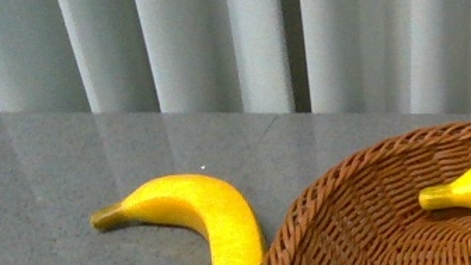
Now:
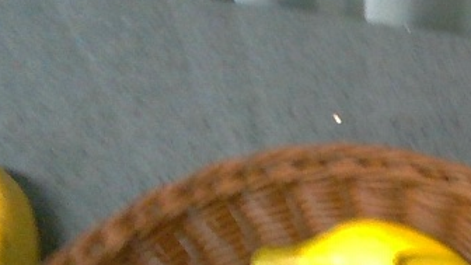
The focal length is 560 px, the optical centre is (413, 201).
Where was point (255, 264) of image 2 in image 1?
[421, 196]
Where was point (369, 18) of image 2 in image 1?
[413, 111]
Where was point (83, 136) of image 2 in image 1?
[245, 180]
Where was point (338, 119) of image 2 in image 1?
hidden
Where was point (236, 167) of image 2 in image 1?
[404, 136]
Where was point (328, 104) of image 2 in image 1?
hidden
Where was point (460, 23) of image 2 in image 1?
out of view
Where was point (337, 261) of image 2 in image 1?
out of view
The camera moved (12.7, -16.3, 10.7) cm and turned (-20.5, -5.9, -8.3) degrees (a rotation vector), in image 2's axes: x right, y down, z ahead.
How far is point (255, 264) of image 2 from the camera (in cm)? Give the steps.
Same point in image 1: (421, 196)
Lens distortion: small
Corrected for the turn = (421, 196) rotated by (20.5, 5.9, 8.3) degrees = (498, -9)
Shift in y = -9 − 264 = -273 px
Pixels from centre = -9 − 201 = -210 px
Depth = (focal length × move down − pixels from centre × move ahead) / shift = (560 × (-16.3) − (-210) × 10.7) / (-273) = (-9128 − (-2247)) / (-273) = -6881 / (-273) = 25.2 cm
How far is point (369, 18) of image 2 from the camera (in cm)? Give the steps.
Same point in image 1: (413, 111)
Lens distortion: small
Corrected for the turn = (413, 111) rotated by (20.5, 5.9, 8.3) degrees = (506, -113)
Shift in x = 506 − 369 = 137 px
Pixels from centre = 506 − 413 = 93 px
Depth = (focal length × move right − pixels from centre × move ahead) / shift = (560 × 12.7 − 93 × 10.7) / 137 = (7112 − 995.1) / 137 = 6116.9 / 137 = 44.6 cm
